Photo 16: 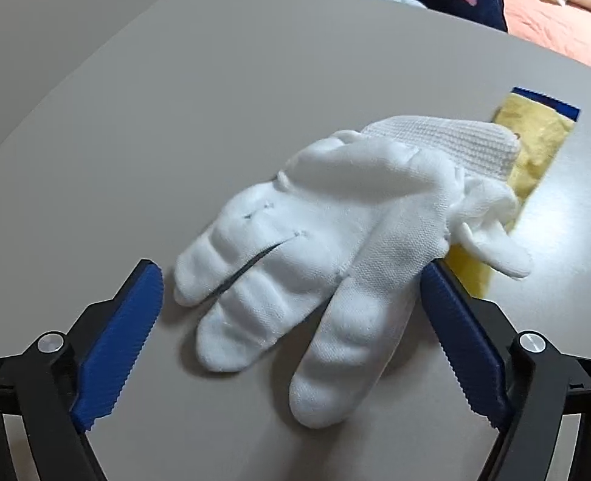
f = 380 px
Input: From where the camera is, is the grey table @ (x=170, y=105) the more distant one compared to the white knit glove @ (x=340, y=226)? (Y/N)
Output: Y
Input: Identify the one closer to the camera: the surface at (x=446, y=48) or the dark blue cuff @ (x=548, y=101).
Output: The dark blue cuff @ (x=548, y=101)
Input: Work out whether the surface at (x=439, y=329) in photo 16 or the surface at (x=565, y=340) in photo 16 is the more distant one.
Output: The surface at (x=565, y=340) in photo 16
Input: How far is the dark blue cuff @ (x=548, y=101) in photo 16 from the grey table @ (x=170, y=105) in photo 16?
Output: 23 cm
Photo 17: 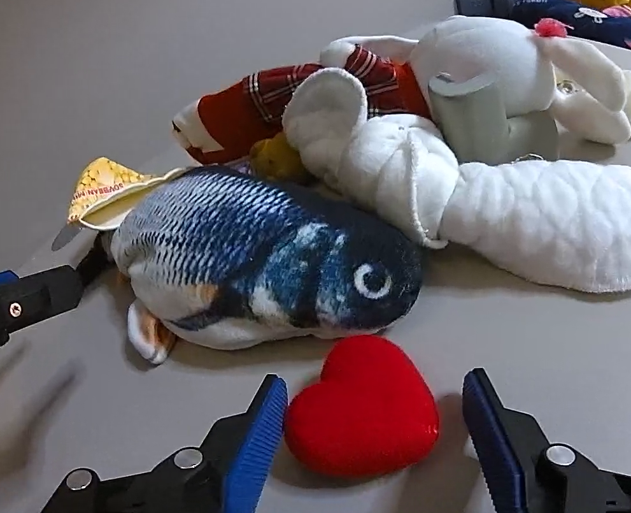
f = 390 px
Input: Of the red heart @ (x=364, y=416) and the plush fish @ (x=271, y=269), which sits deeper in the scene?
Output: The plush fish
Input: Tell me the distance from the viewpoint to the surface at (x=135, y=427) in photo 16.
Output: 12 cm
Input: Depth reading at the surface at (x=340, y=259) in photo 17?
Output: 13 cm
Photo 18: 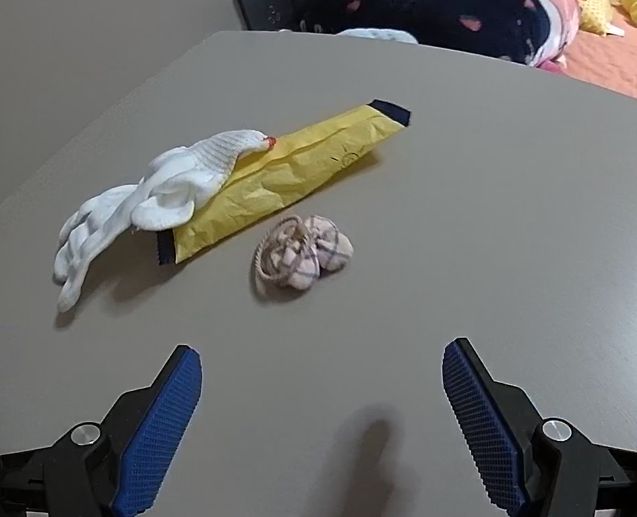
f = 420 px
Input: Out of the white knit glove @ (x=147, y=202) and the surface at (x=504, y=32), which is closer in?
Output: The white knit glove @ (x=147, y=202)
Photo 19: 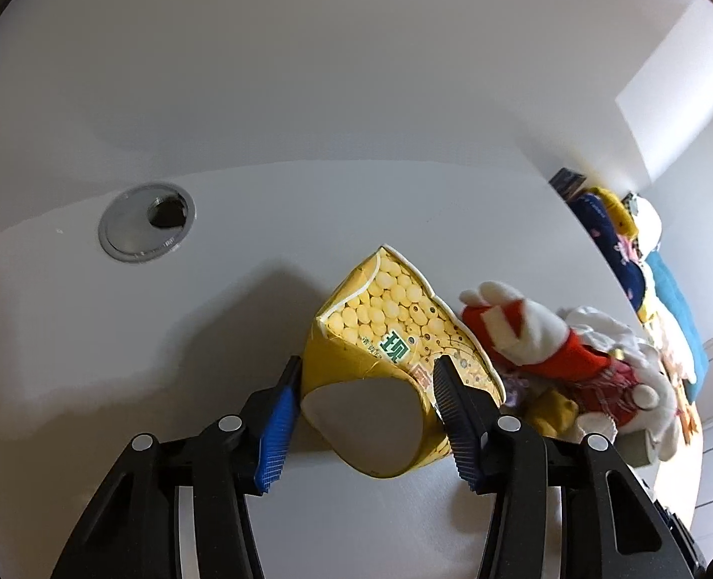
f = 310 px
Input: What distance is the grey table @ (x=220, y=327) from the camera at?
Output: 15 cm
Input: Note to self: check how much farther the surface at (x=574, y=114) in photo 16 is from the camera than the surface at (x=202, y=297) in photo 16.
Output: 4 cm
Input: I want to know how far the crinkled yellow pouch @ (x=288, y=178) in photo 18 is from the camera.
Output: 21 cm
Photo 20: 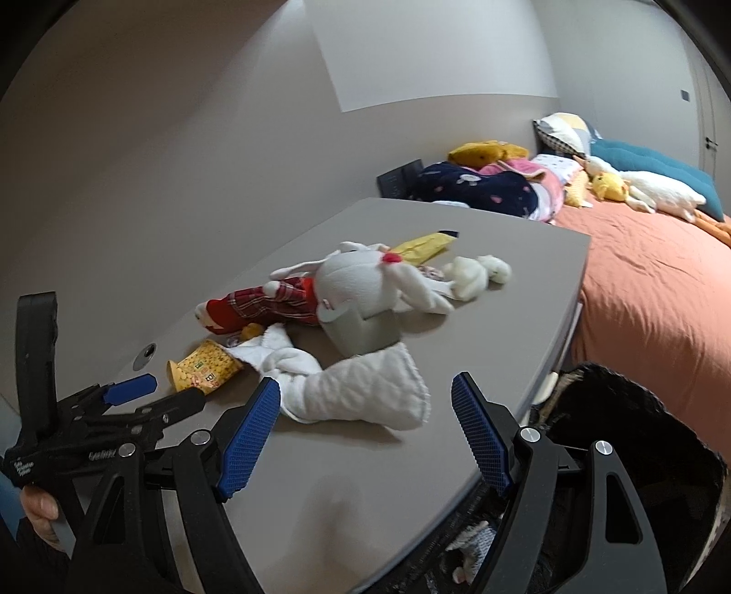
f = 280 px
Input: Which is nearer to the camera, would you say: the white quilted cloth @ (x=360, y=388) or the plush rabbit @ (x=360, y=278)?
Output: The white quilted cloth
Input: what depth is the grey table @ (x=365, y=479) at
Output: 17 cm
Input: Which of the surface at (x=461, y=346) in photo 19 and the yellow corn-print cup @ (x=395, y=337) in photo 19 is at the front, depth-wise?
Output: The yellow corn-print cup @ (x=395, y=337) in photo 19
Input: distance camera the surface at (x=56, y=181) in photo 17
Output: 38 cm
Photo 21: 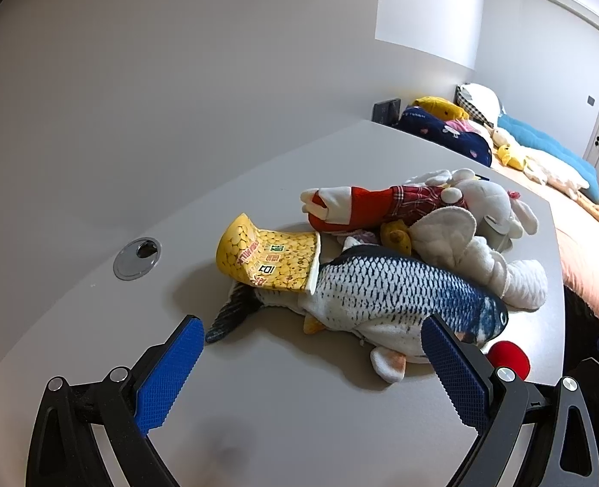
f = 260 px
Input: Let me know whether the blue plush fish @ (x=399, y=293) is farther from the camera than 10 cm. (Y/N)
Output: Y
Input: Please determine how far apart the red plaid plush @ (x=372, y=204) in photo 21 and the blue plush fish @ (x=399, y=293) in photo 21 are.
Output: 10 cm
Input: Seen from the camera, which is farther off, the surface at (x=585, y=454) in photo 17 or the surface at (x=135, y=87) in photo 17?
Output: The surface at (x=135, y=87) in photo 17
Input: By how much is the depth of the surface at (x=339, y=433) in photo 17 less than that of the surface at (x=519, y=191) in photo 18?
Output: 8 cm
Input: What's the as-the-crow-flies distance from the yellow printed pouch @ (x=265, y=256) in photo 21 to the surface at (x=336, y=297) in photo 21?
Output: 7 cm
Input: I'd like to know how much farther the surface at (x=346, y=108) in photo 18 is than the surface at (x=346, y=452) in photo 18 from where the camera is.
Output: 13 cm
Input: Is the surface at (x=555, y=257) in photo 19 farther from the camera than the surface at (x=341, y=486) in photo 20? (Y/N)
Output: Y
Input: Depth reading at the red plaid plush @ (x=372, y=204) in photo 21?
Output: 25 cm
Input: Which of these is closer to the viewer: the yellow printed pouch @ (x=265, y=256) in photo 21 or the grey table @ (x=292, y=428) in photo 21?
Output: The grey table
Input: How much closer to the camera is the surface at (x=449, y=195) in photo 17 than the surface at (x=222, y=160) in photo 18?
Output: 7 cm
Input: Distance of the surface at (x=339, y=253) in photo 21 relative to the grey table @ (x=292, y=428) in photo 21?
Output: 18 cm
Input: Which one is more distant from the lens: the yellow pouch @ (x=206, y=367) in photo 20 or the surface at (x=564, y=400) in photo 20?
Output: The yellow pouch @ (x=206, y=367) in photo 20
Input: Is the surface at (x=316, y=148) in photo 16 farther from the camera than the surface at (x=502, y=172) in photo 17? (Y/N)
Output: Y
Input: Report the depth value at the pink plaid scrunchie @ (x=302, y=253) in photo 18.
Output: 18 cm
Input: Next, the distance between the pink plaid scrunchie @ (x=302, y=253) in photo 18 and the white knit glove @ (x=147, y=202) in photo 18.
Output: 8 cm
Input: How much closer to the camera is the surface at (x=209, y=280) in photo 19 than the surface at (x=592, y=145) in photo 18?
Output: 3 cm
